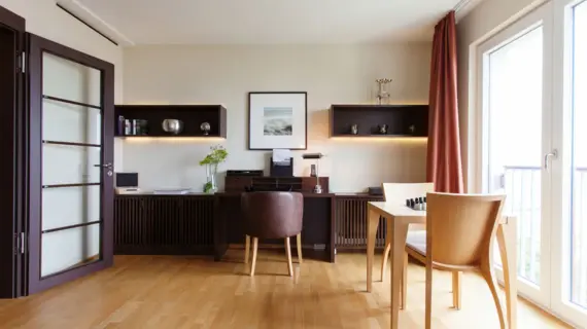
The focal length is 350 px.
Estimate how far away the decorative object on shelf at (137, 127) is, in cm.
417.6
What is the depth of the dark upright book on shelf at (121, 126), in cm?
415.2
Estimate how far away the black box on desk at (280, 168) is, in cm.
421.3
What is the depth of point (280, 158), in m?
4.230
